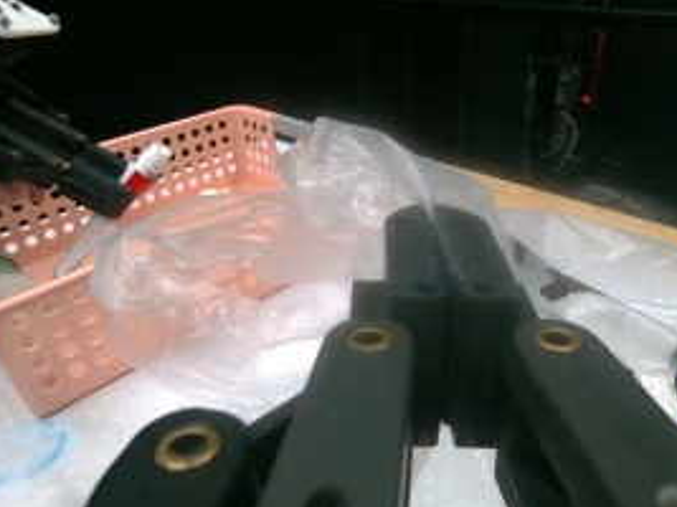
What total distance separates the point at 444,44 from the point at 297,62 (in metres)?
0.574

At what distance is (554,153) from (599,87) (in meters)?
0.304

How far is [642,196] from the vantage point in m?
1.764

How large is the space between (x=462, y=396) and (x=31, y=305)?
0.281 meters

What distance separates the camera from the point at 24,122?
360mm

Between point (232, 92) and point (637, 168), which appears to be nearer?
point (232, 92)

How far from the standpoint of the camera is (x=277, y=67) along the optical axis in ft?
4.292

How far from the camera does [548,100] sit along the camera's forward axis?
6.267 ft

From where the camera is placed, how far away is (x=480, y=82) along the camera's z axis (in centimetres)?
174.0

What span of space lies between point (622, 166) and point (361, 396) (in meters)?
2.146

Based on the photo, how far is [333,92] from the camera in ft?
4.756

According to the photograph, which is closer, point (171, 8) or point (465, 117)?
point (171, 8)

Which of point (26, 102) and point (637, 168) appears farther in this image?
point (637, 168)

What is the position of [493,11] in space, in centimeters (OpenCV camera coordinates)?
(33.5, -52.4, 114.7)

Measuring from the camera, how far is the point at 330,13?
137.0cm

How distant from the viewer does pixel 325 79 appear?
1421mm

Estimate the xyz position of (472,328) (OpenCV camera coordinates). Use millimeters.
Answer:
(19, 11, 78)

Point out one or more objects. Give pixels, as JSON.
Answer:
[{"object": "plastic bag", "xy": [232, 262]}]
